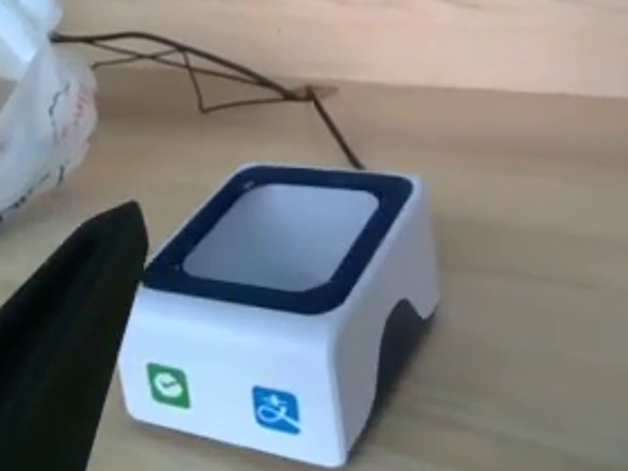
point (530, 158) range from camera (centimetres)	47.7
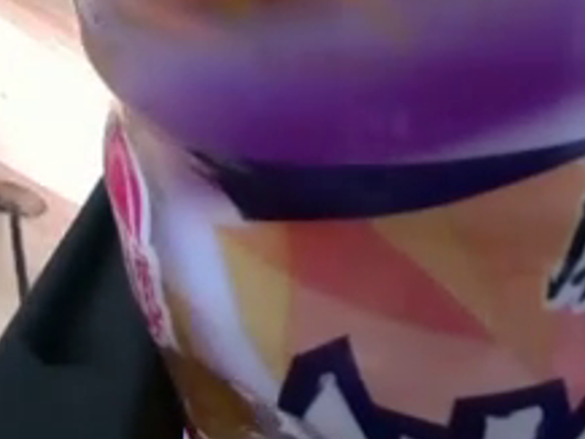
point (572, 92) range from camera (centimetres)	5.6
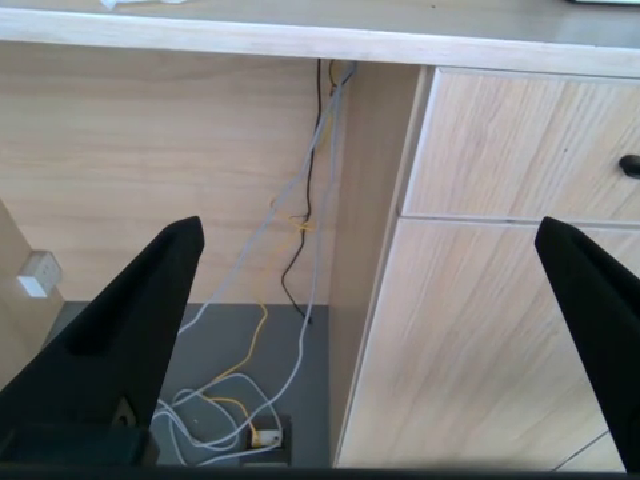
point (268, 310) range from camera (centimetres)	121.5
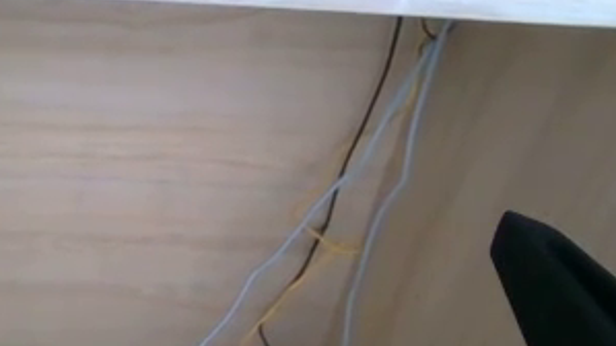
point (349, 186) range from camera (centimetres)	97.6
